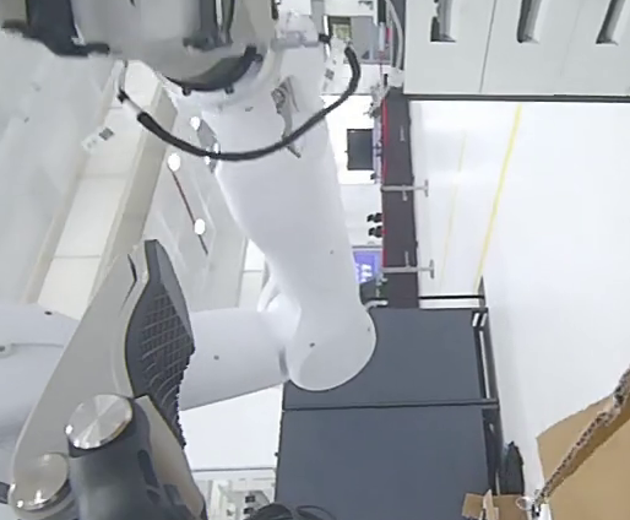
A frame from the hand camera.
**Is it more than 90 inches from the camera to point (x=492, y=81)?**
No.

**Could you estimate how far point (x=180, y=54) is from the camera? No need to be exact. Reply in plain English.**
Maybe 12 inches.

**Judging from the image, how far is point (x=195, y=76) from point (x=3, y=439)? No need to be exact. Reply in plain English.**
About 12 inches.

**Note to self: check how much farther point (x=495, y=22) is from the camera than point (x=195, y=76). No need to be exact. Reply in plain English.**
Point (x=495, y=22) is 20 inches farther back.

**How long would a straight line from point (x=585, y=30) to point (x=495, y=22) be? No need to be exact. Reply in plain English.**
Best guess: 6 inches.

**Could you estimate how far point (x=412, y=17) is from the camera? No need to be exact. Reply in plain English.**
34 inches.

**What is the depth value of point (x=3, y=439)? No need to be exact. Reply in plain English.**
I'd say 19 inches.

